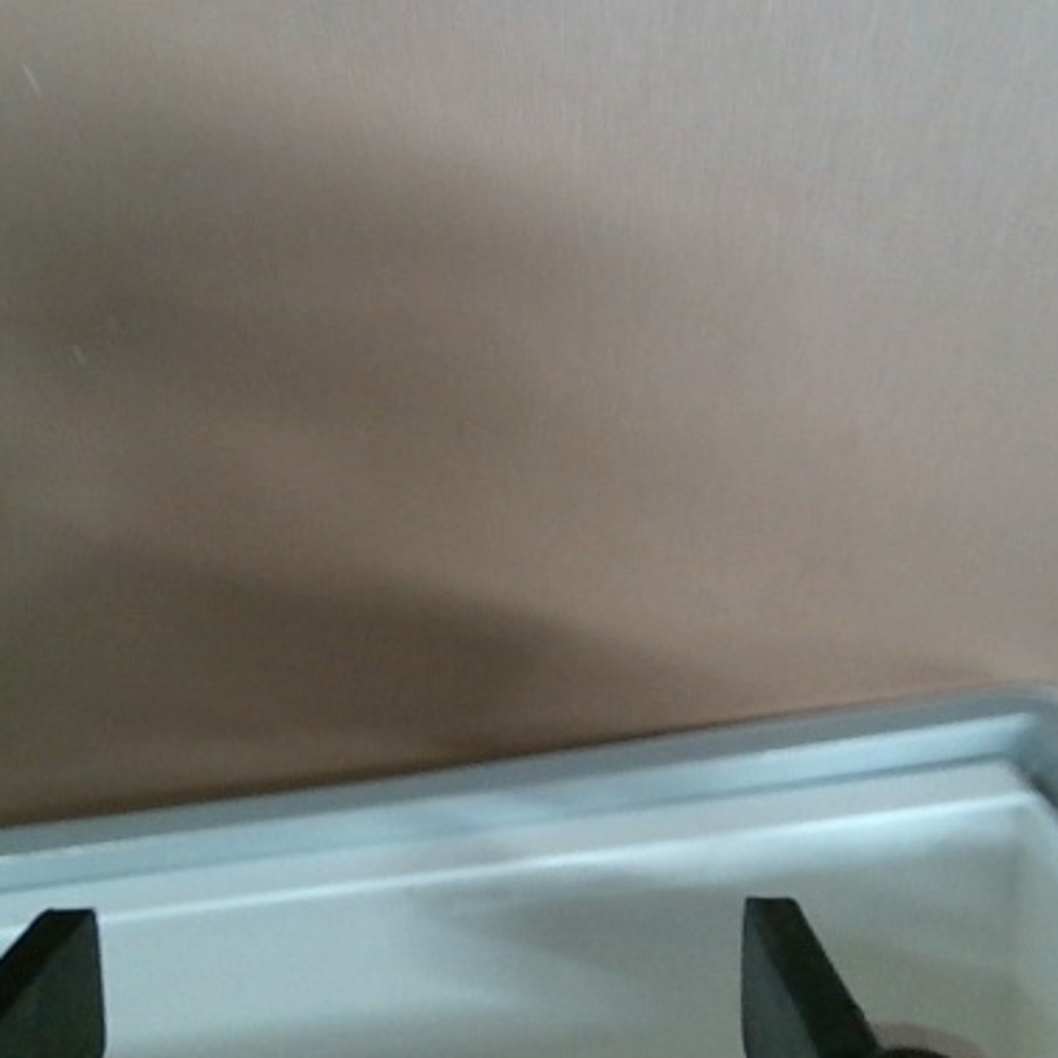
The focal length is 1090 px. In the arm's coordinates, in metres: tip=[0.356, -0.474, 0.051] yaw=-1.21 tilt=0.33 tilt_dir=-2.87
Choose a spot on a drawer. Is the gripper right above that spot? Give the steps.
Drawer: at (436, 812)
Spot straight below the gripper: (452, 711)
Error right in the picture: about -0.002 m
Error up in the picture: about -0.012 m
Picture right, in the arm's axes = (cos(yaw), sin(yaw)) = (cos(-1.21), sin(-1.21)) = (0.353, -0.936)
Picture up, in the arm's axes = (-sin(yaw), cos(yaw)) = (0.936, 0.353)
Move = error right * picture right + error up * picture up = -0.002 * (0.353, -0.936) + (-0.012) * (0.936, 0.353) = (-0.012, -0.002) m
New position = tip + move = (0.356, -0.474) + (-0.012, -0.002) = (0.344, -0.476) m
Length of the move = sqrt((-0.012)^2 + (-0.002)^2) = 0.012 m
Lined up (within 0.02 m)? 0.012 < 0.02, so yes
